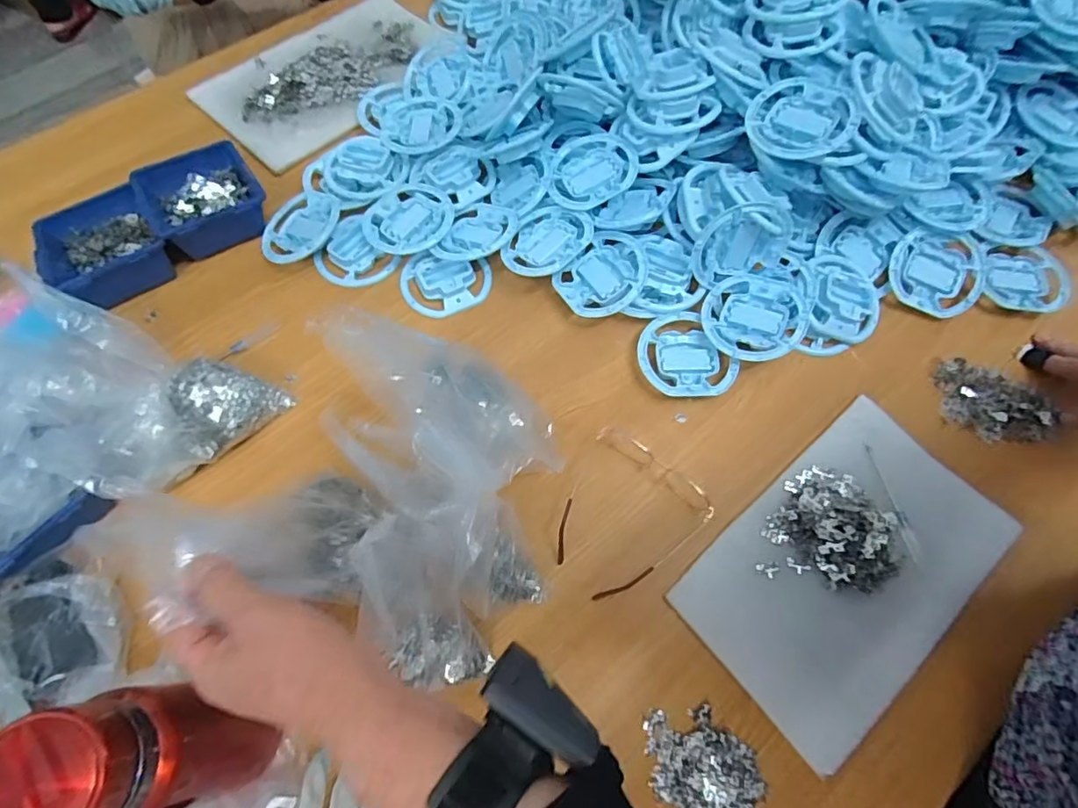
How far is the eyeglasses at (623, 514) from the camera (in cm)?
52.7
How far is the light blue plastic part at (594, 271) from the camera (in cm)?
62.2
